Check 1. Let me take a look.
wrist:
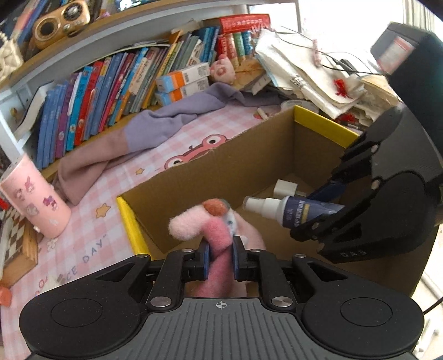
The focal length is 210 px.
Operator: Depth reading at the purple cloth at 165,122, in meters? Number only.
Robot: 0.436
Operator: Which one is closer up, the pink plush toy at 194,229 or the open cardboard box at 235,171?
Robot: pink plush toy
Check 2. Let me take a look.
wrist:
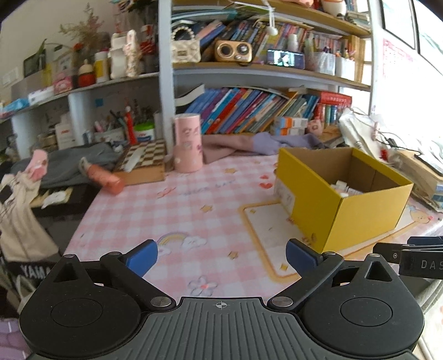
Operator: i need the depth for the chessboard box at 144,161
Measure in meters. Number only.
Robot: 0.547
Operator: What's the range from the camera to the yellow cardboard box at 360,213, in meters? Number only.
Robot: 0.269
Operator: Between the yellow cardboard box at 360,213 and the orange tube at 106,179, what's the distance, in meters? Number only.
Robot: 0.540
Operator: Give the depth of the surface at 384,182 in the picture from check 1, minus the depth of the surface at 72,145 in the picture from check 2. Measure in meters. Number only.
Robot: -0.591
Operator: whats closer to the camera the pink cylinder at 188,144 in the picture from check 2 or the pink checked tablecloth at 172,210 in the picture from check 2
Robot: pink checked tablecloth
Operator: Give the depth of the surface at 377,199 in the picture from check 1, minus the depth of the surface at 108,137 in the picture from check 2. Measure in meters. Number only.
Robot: -0.661
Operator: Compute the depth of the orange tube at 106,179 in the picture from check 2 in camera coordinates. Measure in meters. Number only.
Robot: 0.458
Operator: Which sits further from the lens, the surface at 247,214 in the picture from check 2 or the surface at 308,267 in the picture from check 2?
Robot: surface at 247,214 in the picture from check 2
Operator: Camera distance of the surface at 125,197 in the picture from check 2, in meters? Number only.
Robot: 0.466
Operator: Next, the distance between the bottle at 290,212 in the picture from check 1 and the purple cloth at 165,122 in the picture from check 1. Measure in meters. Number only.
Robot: 0.360
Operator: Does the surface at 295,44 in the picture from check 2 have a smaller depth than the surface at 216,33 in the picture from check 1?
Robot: No
